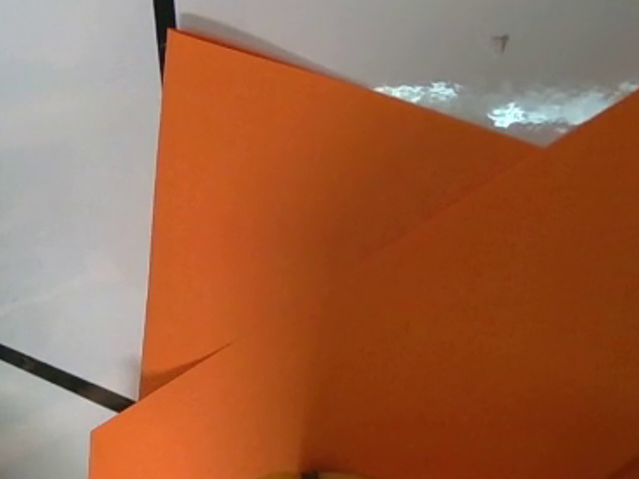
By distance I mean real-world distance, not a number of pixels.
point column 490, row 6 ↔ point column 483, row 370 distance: 3.7 cm.
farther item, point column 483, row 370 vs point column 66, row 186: Point column 66, row 186.
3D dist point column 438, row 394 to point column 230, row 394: 3.2 cm.
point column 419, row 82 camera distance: 6.9 cm.
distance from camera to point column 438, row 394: 7.7 cm.
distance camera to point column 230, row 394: 9.5 cm.
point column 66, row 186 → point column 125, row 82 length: 2.5 cm.
